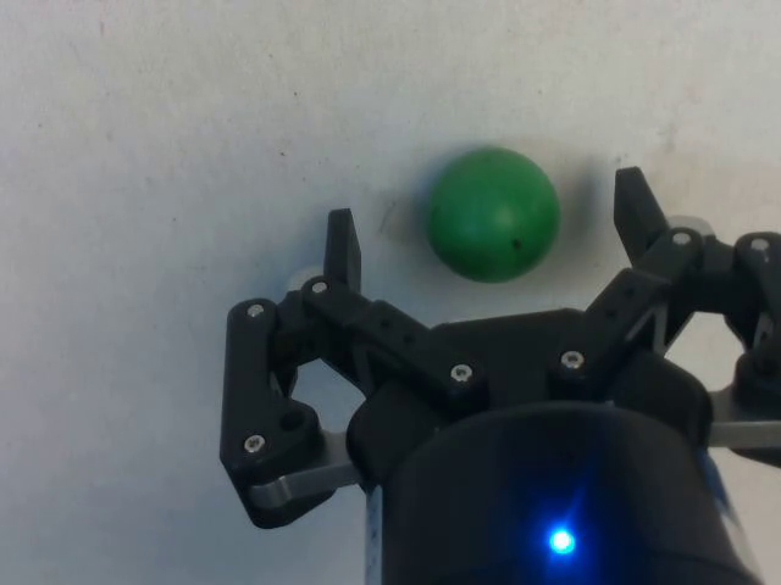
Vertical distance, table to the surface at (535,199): 33 mm
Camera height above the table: 227 mm
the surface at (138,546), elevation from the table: 0 mm
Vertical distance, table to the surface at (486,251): 40 mm
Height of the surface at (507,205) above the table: 36 mm
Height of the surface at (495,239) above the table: 40 mm
